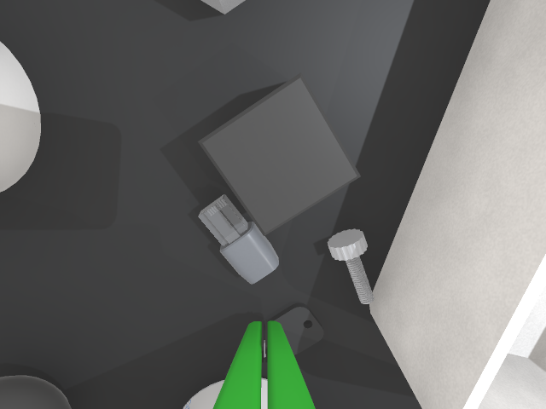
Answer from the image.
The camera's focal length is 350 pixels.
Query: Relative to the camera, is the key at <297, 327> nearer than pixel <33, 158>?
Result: no
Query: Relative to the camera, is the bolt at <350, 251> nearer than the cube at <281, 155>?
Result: no
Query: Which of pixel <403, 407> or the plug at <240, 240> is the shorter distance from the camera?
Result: plug at <240, 240>
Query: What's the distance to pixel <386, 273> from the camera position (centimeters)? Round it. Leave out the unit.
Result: 14
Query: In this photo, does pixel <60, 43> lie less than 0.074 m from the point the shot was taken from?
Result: no
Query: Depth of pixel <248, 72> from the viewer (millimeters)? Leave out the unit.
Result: 123
